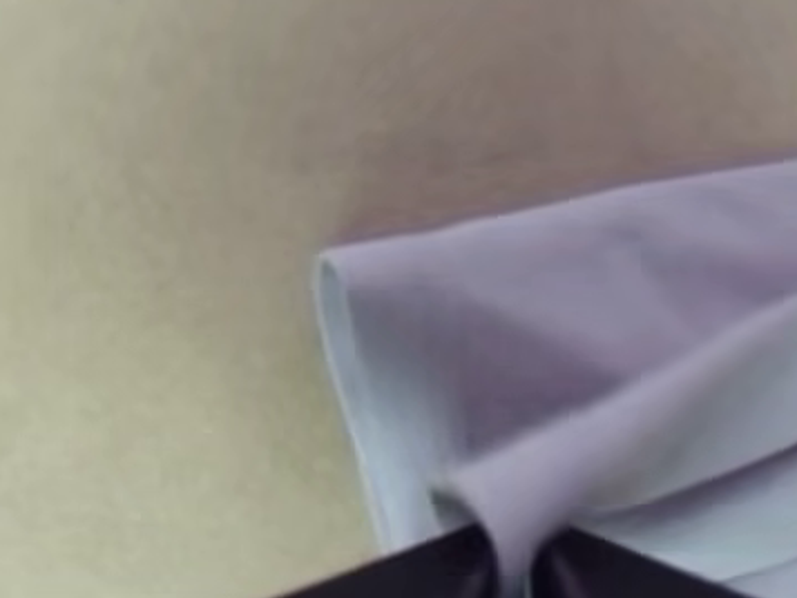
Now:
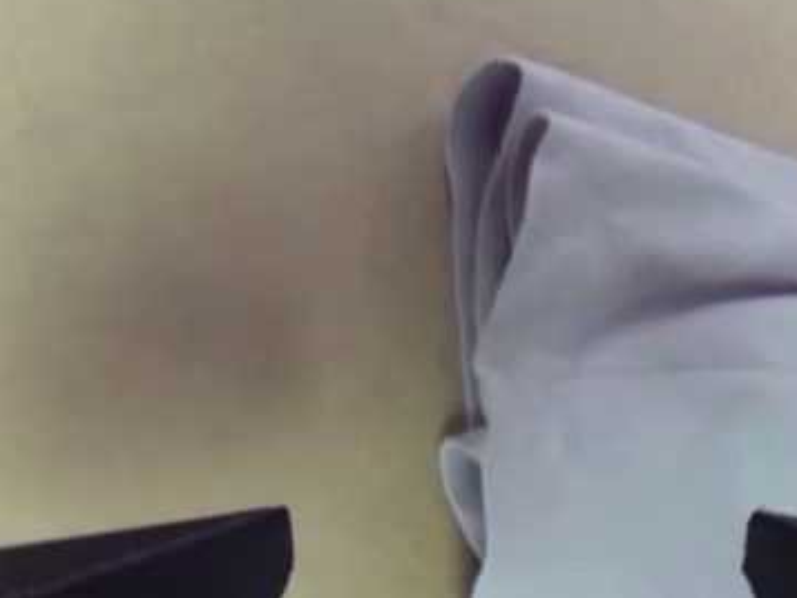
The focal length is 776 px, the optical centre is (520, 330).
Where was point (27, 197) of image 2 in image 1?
out of view
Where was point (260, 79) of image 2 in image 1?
[108, 367]
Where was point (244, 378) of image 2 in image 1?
out of view
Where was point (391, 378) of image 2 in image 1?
out of view
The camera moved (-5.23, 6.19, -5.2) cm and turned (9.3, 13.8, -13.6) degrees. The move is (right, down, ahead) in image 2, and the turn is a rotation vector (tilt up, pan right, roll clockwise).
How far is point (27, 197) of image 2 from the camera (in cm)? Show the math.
Same point in image 1: out of view, so can't triangulate
Depth ~ 12.9 cm
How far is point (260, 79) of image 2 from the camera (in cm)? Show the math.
Same point in image 1: (108, 367)
Lens distortion: too large to triangulate
Depth ~ 16.3 cm
